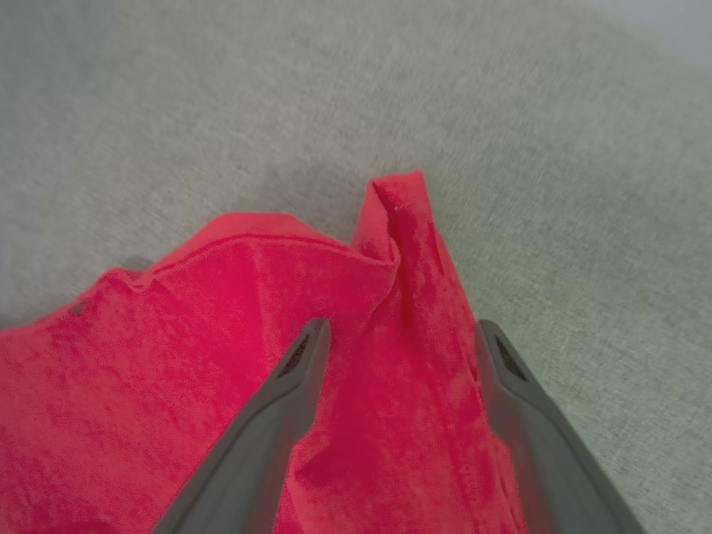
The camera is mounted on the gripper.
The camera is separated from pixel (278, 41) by 17 centimetres.
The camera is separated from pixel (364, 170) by 16 centimetres.
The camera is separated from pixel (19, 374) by 17 centimetres.
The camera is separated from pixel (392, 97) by 16 centimetres.
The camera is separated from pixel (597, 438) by 14 centimetres.
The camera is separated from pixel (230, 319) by 16 centimetres.
